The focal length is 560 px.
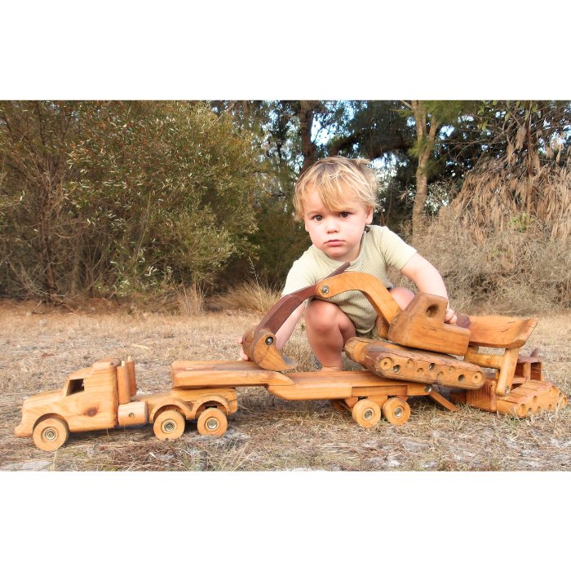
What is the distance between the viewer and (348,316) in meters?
2.58

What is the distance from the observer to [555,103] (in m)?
6.62

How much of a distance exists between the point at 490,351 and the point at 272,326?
270cm

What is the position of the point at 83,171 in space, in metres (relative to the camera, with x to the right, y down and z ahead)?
(-2.05, -1.16, 5.73)

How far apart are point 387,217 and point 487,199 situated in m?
1.25

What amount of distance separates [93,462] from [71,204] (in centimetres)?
488

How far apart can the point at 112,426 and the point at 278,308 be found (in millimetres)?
726

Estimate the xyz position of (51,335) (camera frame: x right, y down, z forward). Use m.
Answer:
(-1.89, 0.41, 4.57)

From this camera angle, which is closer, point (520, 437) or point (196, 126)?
point (520, 437)

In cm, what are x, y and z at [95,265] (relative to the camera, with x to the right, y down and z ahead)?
(-221, -23, 659)

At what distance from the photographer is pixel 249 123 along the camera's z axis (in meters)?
7.51

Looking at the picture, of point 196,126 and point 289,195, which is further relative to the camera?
point 289,195

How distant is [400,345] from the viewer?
2.20 m

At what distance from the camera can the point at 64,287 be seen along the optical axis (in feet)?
21.9

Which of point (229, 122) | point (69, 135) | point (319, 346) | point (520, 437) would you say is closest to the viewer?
point (520, 437)

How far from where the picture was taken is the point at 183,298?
6492mm

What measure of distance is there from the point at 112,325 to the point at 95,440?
3346 mm

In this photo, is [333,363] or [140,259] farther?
[140,259]

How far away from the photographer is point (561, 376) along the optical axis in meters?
3.03

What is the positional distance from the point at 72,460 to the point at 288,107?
6486 millimetres

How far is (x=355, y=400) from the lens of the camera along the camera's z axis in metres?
2.20

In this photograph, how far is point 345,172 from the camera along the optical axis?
231 centimetres

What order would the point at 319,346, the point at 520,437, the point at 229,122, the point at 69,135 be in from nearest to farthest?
the point at 520,437
the point at 319,346
the point at 69,135
the point at 229,122
